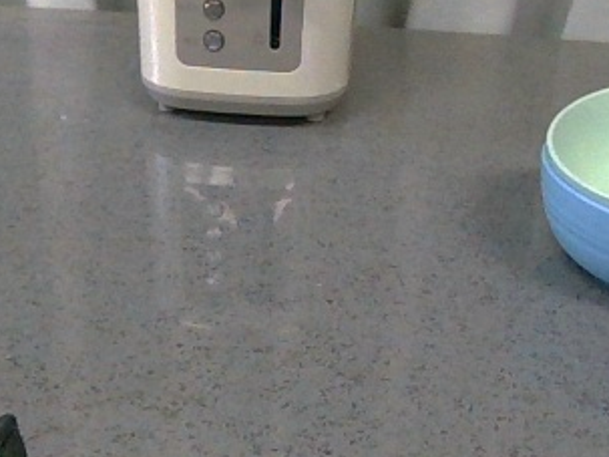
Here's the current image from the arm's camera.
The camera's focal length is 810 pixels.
3D distance between the point at (551, 117) and the point at (91, 27) = 0.44 m.
the point at (163, 77) depth = 0.56 m.
the point at (577, 248) z-depth = 0.41 m.
the point at (551, 117) compared to the point at (561, 441), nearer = The point at (561, 441).
line length the point at (212, 200) to the point at (561, 441) = 0.25 m.
est. distance the point at (577, 248) to the point at (163, 77) = 0.30 m.
depth reading for the point at (91, 27) = 0.79 m.
camera depth of the point at (212, 200) = 0.48 m.
